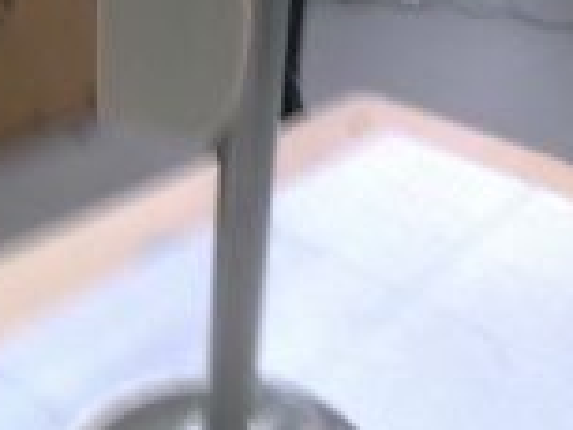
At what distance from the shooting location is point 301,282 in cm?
49.2

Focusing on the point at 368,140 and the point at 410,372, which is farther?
the point at 368,140

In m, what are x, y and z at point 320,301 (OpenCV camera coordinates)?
(0.019, 0.049, 0.476)

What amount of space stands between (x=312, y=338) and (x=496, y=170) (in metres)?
0.288

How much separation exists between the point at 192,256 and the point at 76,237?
0.247 feet

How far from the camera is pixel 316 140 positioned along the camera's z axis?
67.6 centimetres

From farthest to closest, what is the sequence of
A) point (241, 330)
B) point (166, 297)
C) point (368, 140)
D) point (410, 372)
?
point (368, 140) → point (166, 297) → point (410, 372) → point (241, 330)

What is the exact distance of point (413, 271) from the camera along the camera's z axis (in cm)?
51.4

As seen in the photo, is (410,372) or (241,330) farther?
(410,372)

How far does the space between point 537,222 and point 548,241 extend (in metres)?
0.026

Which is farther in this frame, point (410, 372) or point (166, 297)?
point (166, 297)

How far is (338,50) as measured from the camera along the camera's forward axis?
9.173 ft

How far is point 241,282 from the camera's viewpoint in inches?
11.23

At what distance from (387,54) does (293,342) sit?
8.136 feet

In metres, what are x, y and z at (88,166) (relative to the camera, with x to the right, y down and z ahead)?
(-0.472, -0.117, 1.913)

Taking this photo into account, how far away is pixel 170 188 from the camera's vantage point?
0.581 metres

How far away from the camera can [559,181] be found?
66.7cm

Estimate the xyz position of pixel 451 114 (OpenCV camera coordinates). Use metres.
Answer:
(0.478, -0.298, 2.380)

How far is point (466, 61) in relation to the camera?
281.1 centimetres

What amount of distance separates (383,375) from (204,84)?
0.255m

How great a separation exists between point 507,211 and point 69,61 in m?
1.650

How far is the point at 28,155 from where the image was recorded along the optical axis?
193.3 centimetres

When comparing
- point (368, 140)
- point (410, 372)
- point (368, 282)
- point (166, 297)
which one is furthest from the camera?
point (368, 140)
